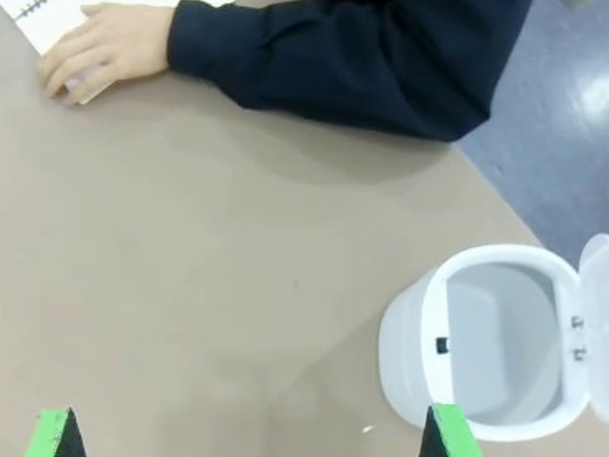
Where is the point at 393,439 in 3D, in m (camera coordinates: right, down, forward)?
(0.076, 0.178, 0.486)

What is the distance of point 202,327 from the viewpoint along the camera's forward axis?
0.498 meters

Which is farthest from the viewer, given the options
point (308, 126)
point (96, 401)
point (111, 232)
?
point (308, 126)

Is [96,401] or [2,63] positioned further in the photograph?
[2,63]

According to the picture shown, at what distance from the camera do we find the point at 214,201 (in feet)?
1.733

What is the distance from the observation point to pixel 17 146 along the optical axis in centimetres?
52.7

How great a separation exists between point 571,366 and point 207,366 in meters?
0.289

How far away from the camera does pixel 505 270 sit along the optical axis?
444 millimetres

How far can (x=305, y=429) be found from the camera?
0.482 m

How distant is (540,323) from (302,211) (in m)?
0.225

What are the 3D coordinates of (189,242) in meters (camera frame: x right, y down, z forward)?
(-0.100, 0.012, 0.516)

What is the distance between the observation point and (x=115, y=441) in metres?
0.465

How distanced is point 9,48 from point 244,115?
10.27 inches

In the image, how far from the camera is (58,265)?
501 mm

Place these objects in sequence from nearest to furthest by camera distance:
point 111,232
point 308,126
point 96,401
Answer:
point 96,401, point 111,232, point 308,126

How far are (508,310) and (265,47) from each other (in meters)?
0.312

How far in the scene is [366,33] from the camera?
1.640ft

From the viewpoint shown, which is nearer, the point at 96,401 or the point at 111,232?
the point at 96,401

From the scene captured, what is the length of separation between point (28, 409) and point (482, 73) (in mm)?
483

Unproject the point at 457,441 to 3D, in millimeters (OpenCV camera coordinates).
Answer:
(31, 43, 115)

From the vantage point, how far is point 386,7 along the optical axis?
0.512 m

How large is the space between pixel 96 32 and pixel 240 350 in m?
0.314

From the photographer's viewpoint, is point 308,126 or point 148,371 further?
point 308,126
